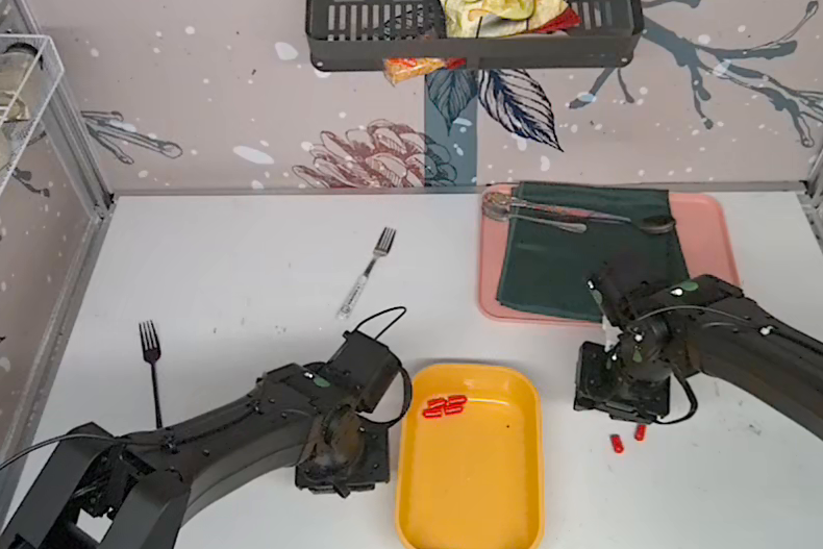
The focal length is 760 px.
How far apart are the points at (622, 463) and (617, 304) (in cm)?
28.2
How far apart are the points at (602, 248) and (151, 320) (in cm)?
66.8
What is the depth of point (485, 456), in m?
0.932
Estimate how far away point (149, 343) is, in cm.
105.0
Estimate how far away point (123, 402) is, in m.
0.993
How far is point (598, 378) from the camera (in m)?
0.817
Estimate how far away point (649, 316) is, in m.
0.675
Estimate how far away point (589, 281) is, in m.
0.786
